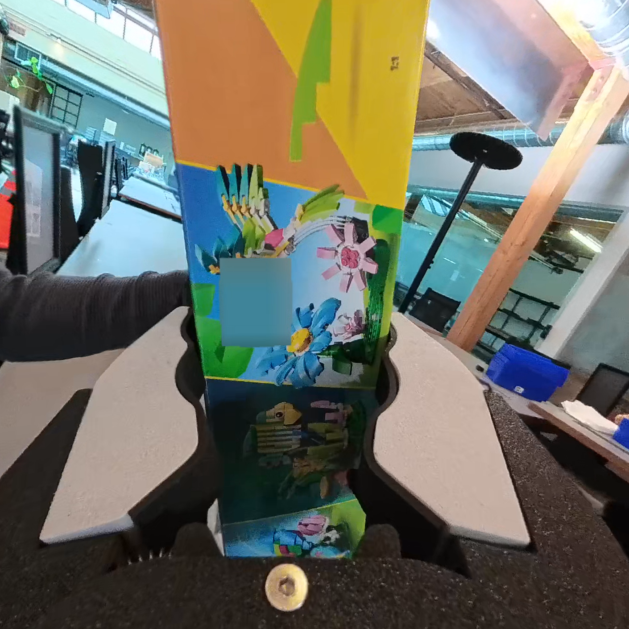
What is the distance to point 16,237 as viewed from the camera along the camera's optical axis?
617 millimetres

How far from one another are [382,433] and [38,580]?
0.064m

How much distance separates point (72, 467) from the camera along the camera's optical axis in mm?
64

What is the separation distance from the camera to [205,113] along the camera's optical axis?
8.2 cm

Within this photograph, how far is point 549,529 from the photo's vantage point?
0.199 feet

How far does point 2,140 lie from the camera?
3937 mm

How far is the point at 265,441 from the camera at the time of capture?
118 mm

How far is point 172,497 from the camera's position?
6.2cm

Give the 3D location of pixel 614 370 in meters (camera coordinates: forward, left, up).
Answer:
(2.290, -1.785, -0.358)

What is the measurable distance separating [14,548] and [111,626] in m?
0.024

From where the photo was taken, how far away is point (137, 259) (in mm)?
1428

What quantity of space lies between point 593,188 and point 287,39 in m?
4.772

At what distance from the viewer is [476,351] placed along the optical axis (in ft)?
13.639

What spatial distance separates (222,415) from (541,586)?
0.087 metres

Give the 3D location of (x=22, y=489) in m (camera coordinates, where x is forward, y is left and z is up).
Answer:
(0.059, 0.054, -0.032)

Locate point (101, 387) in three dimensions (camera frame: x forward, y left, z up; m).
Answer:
(0.084, 0.053, -0.018)

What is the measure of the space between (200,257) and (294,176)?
3.1 cm
